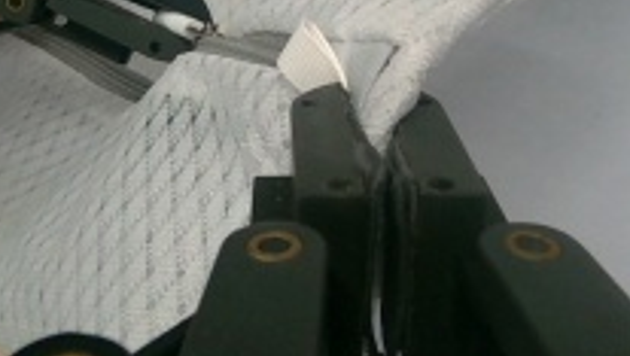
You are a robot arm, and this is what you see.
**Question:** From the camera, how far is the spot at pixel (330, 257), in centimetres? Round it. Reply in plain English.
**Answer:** Measured from the camera, the spot at pixel (330, 257) is 8 centimetres away.

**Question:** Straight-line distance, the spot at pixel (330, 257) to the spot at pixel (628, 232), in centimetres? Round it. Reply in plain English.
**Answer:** Measured in 3D, the distance from the spot at pixel (330, 257) to the spot at pixel (628, 232) is 10 centimetres.

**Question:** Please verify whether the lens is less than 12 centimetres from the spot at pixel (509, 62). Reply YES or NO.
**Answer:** NO

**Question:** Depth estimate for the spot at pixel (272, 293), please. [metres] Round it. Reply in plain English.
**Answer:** The spot at pixel (272, 293) lies at roughly 0.07 metres from the camera.

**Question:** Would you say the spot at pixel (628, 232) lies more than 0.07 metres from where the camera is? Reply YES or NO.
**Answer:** YES

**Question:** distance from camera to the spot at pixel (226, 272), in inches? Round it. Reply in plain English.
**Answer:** The spot at pixel (226, 272) has a depth from the camera of 3 inches.

